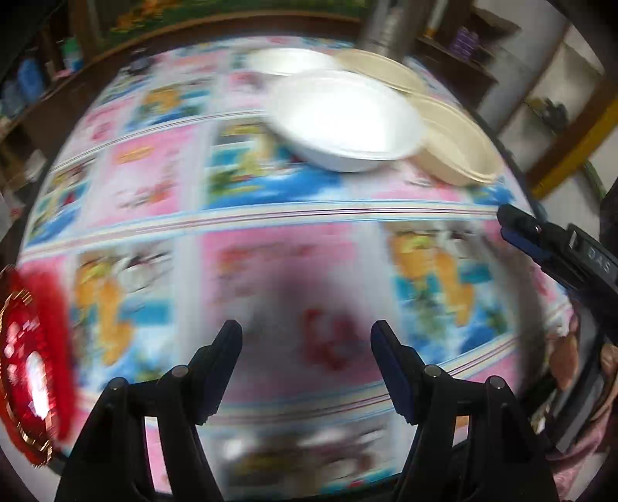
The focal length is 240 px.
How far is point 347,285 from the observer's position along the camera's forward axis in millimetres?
170

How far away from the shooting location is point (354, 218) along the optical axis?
0.19 m

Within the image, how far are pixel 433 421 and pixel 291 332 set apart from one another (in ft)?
0.37

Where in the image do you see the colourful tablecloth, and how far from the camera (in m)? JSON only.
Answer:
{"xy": [270, 270], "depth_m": 0.168}

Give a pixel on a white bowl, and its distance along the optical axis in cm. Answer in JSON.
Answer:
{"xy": [347, 119], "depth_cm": 21.1}

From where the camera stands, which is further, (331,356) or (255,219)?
(255,219)

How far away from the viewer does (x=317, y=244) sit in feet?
0.59

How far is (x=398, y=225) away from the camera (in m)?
0.20

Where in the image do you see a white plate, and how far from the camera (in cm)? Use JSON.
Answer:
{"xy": [287, 60], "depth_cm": 25.4}

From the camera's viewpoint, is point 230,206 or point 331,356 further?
point 230,206

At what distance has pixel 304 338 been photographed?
15.3cm

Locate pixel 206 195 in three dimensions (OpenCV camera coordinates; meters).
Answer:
(-0.085, -0.057, 0.186)

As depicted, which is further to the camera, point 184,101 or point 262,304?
point 184,101

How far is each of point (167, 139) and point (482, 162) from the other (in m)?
0.38

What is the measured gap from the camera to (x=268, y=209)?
0.19 metres

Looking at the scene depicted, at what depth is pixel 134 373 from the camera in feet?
0.41

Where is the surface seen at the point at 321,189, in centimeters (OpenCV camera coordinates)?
(1.3, -6.3, 20.1)

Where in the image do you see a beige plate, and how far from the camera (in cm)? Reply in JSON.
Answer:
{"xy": [381, 71], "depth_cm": 29.5}

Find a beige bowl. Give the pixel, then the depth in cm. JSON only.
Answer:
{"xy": [459, 142], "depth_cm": 25.0}

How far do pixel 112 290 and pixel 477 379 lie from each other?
317 millimetres

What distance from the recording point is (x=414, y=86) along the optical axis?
0.27m

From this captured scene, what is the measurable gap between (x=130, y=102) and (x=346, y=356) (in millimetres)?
459
